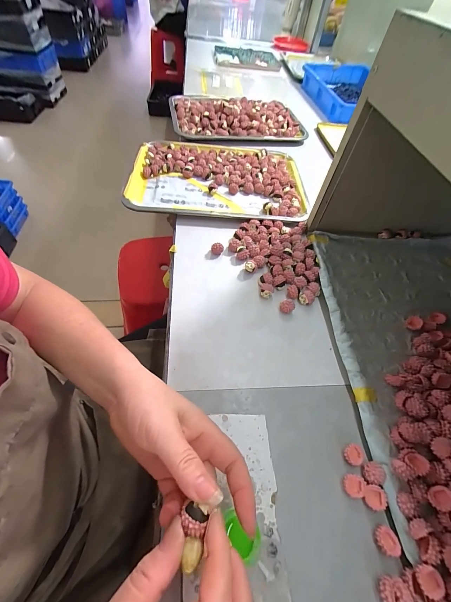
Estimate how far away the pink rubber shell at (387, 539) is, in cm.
23.3
